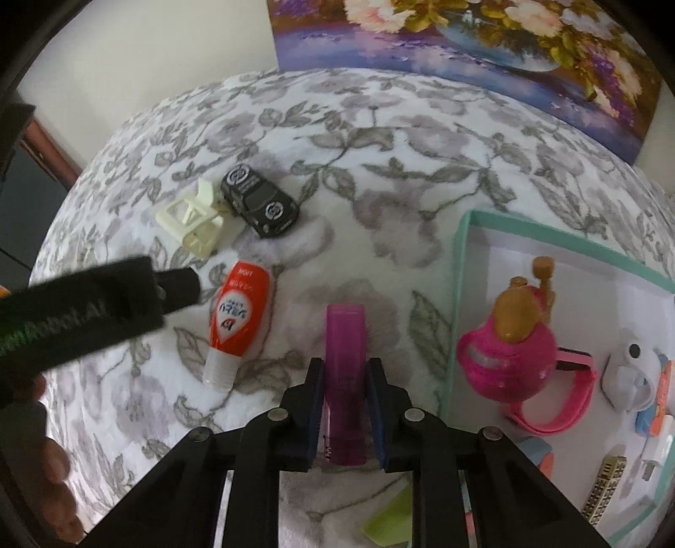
- depth order the black toy car seen at (261, 200) vs the teal-rimmed tray seen at (460, 295) - farther: The black toy car.
- real distance the orange tube seen at (240, 312) to the teal-rimmed tray seen at (460, 295): 11.2 cm.
- the point at (305, 318) vs the point at (183, 162) closest: The point at (305, 318).
- distance the black toy car seen at (261, 200) to the purple tube seen at (344, 350): 10.9 cm.
- further back: the point at (345, 511) or the point at (475, 261): The point at (475, 261).
